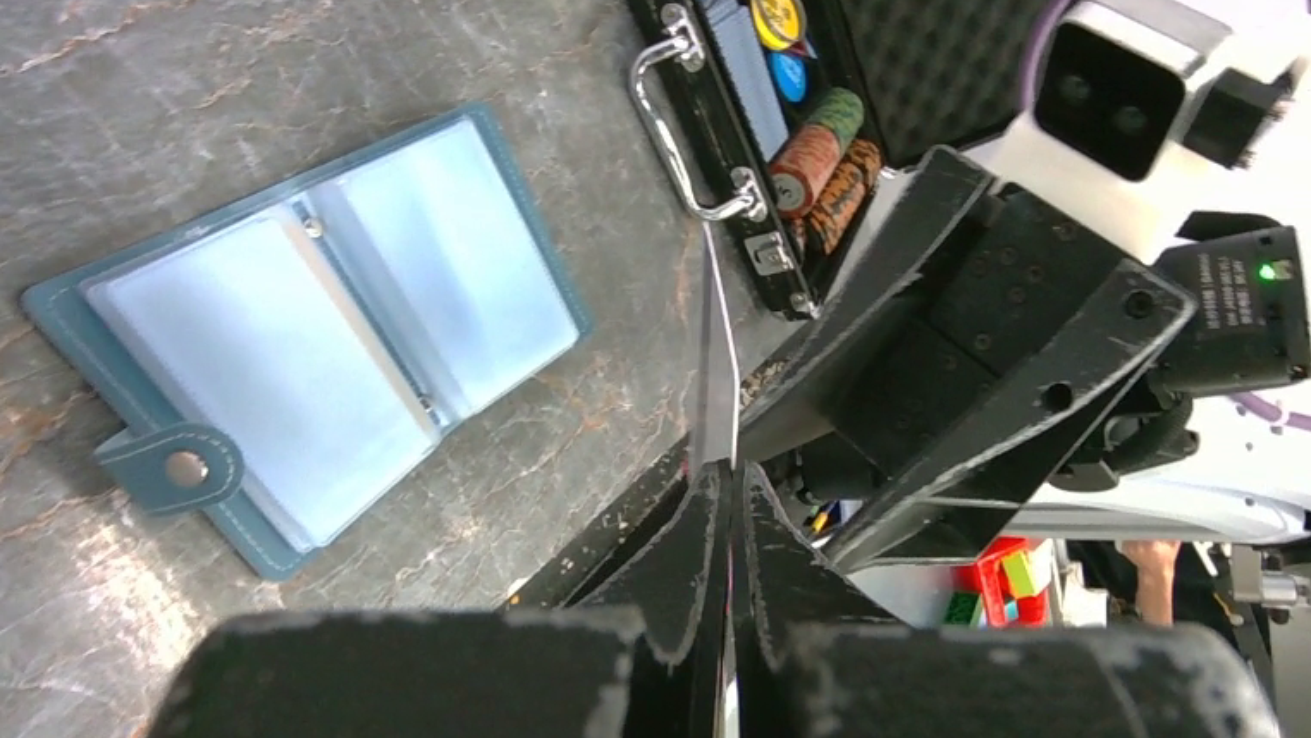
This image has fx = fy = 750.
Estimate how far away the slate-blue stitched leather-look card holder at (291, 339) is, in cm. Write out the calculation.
Physical size ≈ 16.2 cm
Edges: (99, 460), (549, 248)
Size in the image = √((549 − 99)² + (460 − 248)²) = 497 px
Depth = focal length × physical size / size in the image = 750 × 16.2 / 497 = 24.4 cm
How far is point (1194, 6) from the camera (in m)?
0.197
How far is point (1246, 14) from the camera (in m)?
0.193
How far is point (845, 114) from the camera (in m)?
0.562
